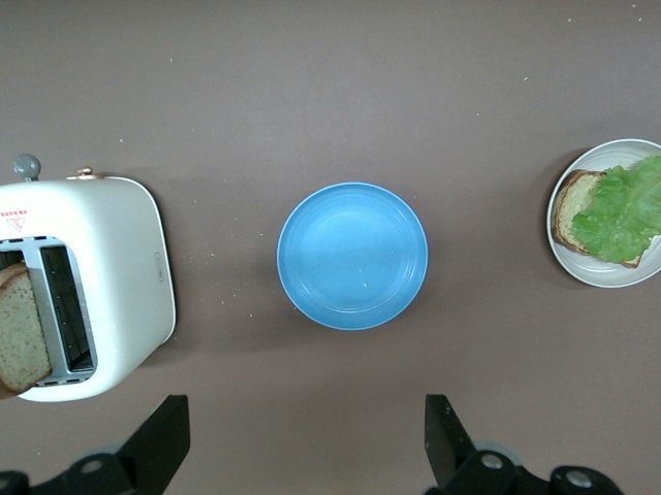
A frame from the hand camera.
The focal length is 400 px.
(1) which of the blue plate and the toaster does the camera see from farther away
Solution: The blue plate.
(2) Wider than 10 centimetres? I mean the blue plate. Answer yes or no.
Solution: Yes.
(3) I want to know how far the blue plate at <352, 246> is from the toaster at <86, 231>. No need to be exact. Say it as you would aloud.
Solution: Thirty-one centimetres.
